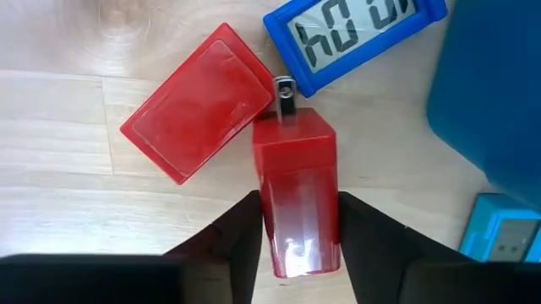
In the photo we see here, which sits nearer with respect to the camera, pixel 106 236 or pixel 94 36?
pixel 94 36

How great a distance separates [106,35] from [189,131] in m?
0.054

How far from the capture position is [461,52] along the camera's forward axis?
105 millimetres

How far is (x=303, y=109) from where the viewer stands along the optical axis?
126mm

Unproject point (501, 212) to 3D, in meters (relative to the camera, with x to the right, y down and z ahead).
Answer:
(0.115, 0.029, 0.136)

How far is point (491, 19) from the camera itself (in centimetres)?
9.2

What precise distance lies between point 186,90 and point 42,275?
0.282 feet

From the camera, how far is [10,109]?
4.94 inches

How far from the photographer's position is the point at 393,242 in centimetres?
6.5

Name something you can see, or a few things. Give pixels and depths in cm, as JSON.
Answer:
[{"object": "metal prong", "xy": [284, 91], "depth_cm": 10.9}, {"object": "flat red rectangle", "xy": [197, 114], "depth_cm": 11.4}, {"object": "red block", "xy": [295, 203], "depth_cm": 9.2}, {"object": "blue clock", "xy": [355, 31], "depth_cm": 10.9}]

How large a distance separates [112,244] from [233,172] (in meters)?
0.084

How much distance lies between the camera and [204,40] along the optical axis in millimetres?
118

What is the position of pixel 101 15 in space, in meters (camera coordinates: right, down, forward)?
(-0.071, -0.058, 0.113)

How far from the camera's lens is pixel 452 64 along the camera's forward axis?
0.363 feet

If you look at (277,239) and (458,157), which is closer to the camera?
(277,239)

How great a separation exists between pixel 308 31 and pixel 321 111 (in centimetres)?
3.7

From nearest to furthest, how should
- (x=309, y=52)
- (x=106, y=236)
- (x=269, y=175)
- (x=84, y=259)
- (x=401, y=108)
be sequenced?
(x=84, y=259) < (x=269, y=175) < (x=309, y=52) < (x=401, y=108) < (x=106, y=236)

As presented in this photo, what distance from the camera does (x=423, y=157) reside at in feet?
0.463
